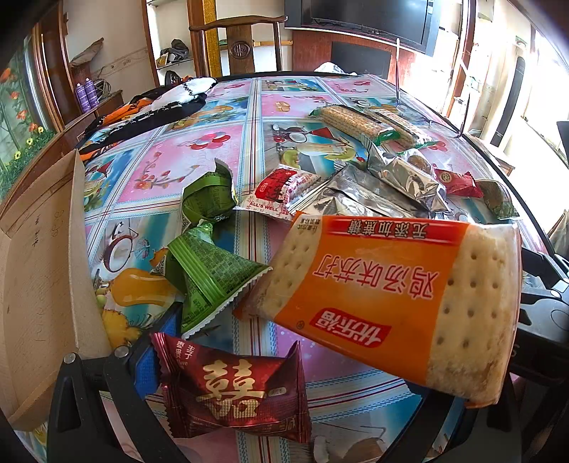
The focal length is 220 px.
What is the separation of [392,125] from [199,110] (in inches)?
11.67

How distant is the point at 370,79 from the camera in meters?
0.411

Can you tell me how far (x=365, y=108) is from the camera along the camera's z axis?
30.0 centimetres

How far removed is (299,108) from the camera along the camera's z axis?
0.931 feet

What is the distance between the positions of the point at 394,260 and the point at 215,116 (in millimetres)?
311

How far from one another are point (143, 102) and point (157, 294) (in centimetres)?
45.4

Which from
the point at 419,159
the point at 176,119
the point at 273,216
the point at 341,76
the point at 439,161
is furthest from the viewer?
the point at 341,76

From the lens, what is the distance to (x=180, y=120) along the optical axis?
0.919 ft

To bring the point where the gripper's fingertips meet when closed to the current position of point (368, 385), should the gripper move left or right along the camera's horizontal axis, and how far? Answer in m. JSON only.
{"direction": "right", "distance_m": 0.044}

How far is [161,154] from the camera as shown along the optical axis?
0.214 m

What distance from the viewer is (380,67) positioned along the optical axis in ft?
3.914

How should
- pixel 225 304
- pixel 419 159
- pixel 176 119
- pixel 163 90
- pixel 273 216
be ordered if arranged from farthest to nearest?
pixel 163 90
pixel 176 119
pixel 419 159
pixel 273 216
pixel 225 304

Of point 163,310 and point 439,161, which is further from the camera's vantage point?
point 439,161

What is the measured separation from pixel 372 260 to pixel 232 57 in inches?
44.21

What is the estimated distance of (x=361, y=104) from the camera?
0.315 meters

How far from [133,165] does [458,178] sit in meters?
0.363

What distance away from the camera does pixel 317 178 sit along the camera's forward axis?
0.143 meters

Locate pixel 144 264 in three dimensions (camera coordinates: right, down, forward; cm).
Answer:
(-9.7, 1.7, 13.0)

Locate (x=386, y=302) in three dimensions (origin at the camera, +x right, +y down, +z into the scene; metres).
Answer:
(0.033, 0.020, 0.063)

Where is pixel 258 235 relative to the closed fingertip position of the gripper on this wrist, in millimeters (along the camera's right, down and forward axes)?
(-16, -37, 11)

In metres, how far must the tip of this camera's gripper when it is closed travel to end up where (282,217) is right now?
0.048

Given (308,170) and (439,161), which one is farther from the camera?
(439,161)

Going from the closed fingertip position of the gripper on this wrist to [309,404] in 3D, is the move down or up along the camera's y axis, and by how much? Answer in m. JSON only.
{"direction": "down", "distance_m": 0.045}

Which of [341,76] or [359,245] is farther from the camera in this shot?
[341,76]

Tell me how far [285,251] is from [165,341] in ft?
0.225

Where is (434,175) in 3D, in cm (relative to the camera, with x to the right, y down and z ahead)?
(14.9, -6.3, 17.1)

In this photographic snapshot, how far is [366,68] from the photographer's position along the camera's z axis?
1.198m
